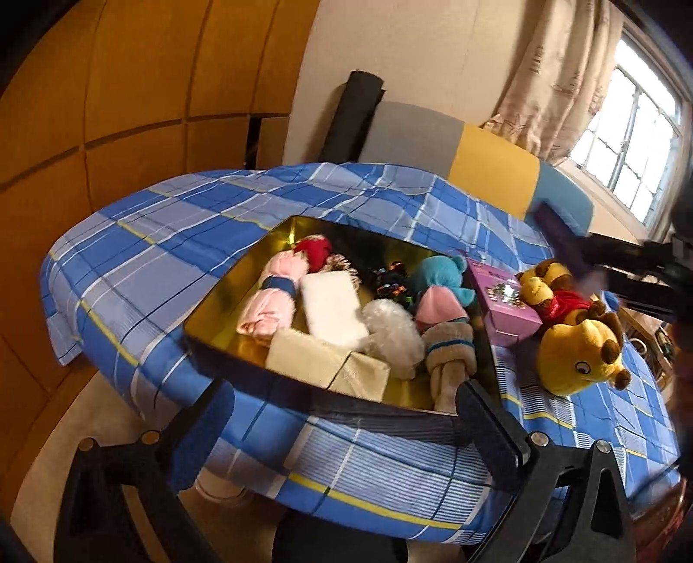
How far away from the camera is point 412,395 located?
9.45 inches

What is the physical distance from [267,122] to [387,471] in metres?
1.337

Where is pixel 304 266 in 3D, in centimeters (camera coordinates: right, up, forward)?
(-4.7, 4.2, 31.4)

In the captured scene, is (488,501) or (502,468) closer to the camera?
(502,468)

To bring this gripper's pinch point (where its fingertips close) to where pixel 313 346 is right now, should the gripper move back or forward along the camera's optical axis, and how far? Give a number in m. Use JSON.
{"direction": "forward", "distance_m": 0.091}

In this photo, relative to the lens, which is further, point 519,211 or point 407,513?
point 519,211

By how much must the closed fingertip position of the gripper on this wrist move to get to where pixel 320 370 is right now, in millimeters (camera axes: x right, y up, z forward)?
(-19, -22, 84)

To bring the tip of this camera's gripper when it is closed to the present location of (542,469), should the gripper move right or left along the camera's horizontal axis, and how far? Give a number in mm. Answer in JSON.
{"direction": "right", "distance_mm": 56}

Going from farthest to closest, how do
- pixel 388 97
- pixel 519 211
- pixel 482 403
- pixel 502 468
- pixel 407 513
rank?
1. pixel 388 97
2. pixel 519 211
3. pixel 407 513
4. pixel 482 403
5. pixel 502 468

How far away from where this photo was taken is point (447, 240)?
1.821 ft

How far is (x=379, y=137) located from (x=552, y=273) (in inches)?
36.40

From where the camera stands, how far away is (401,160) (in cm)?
96.9

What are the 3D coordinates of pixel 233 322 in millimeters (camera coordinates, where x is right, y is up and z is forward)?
(-117, -22, 265)

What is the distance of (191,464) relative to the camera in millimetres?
66

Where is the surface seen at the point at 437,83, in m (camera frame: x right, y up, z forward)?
(0.451, 1.055, 0.900)

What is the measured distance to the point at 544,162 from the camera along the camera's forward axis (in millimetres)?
818

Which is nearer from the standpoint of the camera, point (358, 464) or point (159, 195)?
point (358, 464)

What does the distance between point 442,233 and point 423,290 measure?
0.321 metres

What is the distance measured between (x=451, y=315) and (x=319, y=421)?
0.186 meters

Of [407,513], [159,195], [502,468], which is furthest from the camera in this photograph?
[159,195]

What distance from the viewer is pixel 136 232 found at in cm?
35.5

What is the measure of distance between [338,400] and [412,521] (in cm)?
12.9

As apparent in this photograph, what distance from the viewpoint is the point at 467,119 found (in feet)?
3.146

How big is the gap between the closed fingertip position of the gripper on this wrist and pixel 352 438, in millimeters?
104

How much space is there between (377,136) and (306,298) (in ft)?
3.265

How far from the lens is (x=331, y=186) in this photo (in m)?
0.697

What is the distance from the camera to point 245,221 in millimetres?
448
